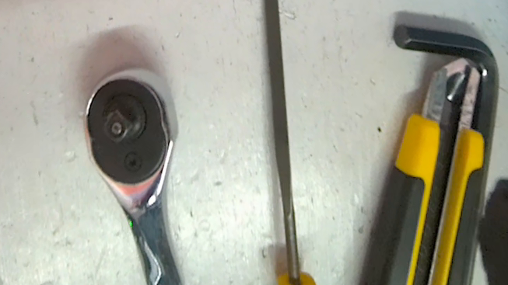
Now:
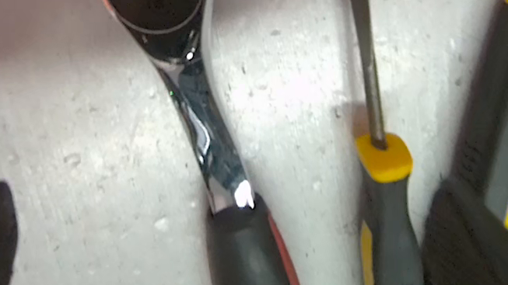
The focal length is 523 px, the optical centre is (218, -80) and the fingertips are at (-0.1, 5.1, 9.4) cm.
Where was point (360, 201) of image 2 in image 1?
out of view
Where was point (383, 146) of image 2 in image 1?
[297, 284]
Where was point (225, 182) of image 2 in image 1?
out of view
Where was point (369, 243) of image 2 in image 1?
out of view
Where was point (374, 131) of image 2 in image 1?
[291, 271]
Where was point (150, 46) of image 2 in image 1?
[122, 195]
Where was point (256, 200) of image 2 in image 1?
out of view
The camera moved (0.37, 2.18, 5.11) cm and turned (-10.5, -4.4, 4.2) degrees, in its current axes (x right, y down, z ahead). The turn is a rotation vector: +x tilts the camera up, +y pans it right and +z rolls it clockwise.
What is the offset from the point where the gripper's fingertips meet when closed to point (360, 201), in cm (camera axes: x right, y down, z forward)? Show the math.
Same point in image 1: out of view, so can't triangulate
Depth by eye ≈ 15.5 cm
Right of the camera ≈ 4.2 cm
Down from the camera ≈ 7.8 cm
Offset = (right, down, depth) − fingertips = (4.2, 7.8, 15.5) − (-0.1, 5.1, 9.4) = (4.3, 2.7, 6.1) cm
Between the fingers? no
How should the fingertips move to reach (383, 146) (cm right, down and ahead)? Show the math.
Same point in image 1: (297, 284)
Lens distortion: small
Without the rotation = (297, 284) rotated by (10.5, 4.4, -4.2) degrees = (350, 154)
Parallax in x = 350 − 383 = -33 px
Pixels from centre = 350 − 218 = 132 px
Depth = (focal length × move right − pixels from centre × move ahead) ÷ parallax = (523 × 0.37 − 132 × 5.11) ÷ (-33) = (193.51 − 674.52) ÷ (-33) = -481.01 ÷ (-33) = 14.6 cm
Right of the camera ≈ 4.6 cm
Down from the camera ≈ 5.9 cm
Offset = (right, down, depth) − fingertips = (4.6, 5.9, 14.6) − (-0.1, 5.1, 9.4) = (4.7, 0.8, 5.2) cm
Between the fingers? no
